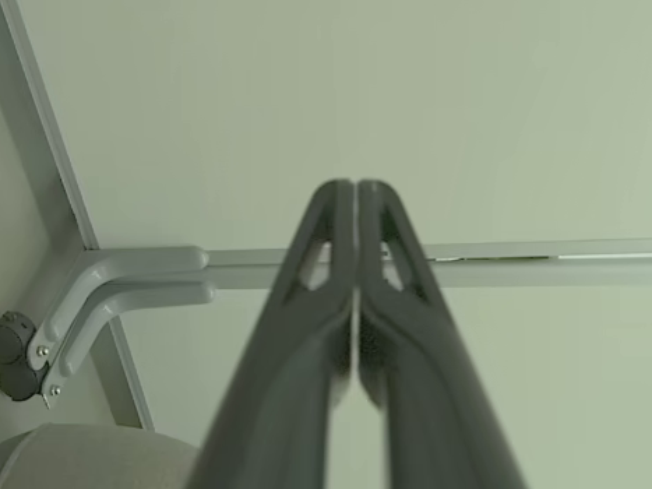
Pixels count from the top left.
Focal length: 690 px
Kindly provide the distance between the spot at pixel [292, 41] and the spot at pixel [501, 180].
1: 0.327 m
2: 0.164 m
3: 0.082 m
1
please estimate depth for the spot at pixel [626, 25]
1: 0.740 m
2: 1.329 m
1
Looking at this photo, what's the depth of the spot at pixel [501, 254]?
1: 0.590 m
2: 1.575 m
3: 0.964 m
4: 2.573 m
3
